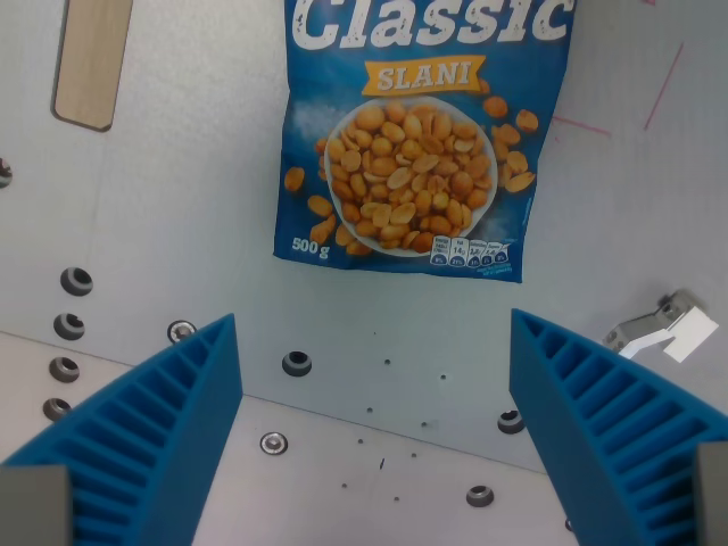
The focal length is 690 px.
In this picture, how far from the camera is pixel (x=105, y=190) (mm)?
372 millimeters.
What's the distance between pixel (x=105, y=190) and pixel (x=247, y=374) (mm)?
136 millimeters.
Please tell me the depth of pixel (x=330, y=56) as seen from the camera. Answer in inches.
12.8 inches.
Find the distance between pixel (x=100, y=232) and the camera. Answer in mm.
382 millimeters.
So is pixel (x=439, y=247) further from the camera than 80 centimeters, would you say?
No.
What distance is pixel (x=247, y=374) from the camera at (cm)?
42.3 centimeters.
